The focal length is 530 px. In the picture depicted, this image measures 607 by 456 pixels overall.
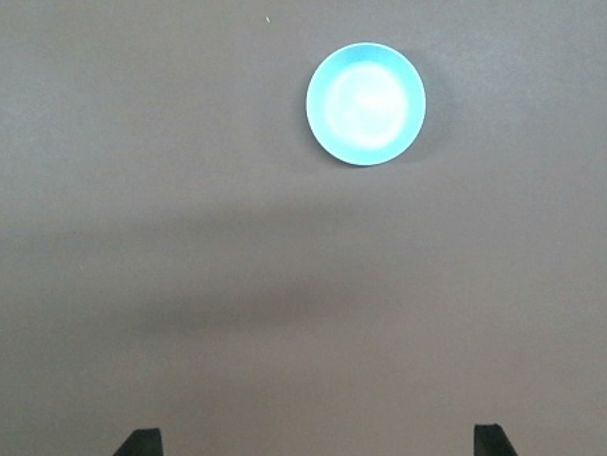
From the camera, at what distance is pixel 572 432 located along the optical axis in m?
0.604

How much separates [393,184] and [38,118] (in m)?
0.403

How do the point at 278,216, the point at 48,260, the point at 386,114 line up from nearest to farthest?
the point at 386,114
the point at 278,216
the point at 48,260

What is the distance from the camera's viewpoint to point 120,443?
2.232ft

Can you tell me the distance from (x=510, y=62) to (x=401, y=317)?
1.003ft

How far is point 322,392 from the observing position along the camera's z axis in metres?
0.635

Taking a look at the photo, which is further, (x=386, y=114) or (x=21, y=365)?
(x=21, y=365)

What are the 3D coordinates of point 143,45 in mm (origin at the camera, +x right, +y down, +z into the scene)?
(-171, -196, 592)

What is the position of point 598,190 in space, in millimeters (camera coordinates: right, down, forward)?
(325, -42, 553)

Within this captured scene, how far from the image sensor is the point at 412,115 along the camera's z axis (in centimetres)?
54.7

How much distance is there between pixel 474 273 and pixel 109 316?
434 millimetres

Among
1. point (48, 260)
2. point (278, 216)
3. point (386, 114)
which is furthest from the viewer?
point (48, 260)

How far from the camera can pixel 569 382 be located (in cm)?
59.4

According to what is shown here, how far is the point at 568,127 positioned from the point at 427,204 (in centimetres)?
17.2

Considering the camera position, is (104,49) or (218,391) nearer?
(104,49)

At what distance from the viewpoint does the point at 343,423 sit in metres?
0.639

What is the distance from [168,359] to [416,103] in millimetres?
418

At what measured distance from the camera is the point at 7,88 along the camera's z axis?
619 millimetres

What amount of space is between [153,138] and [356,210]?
0.240 meters

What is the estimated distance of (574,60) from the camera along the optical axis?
1.754 ft

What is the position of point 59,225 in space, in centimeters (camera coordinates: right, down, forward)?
(-28.2, -0.2, 64.0)

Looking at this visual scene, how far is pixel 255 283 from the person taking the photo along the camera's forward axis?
24.49 inches
